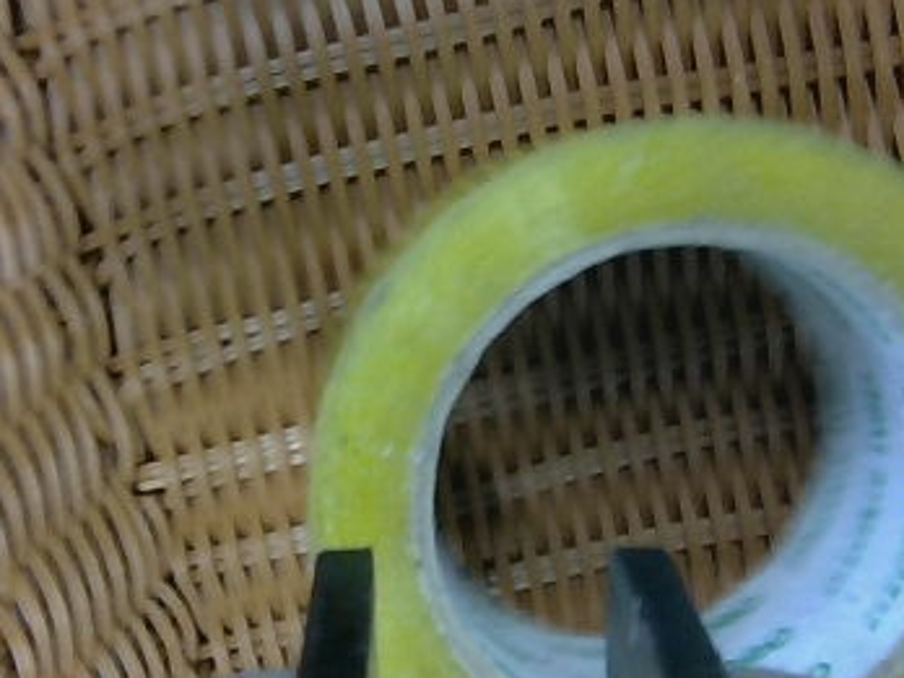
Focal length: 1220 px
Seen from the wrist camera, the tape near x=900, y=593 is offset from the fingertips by 6.3 centimeters to the right.
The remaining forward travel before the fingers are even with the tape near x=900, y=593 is 2.8 centimeters.
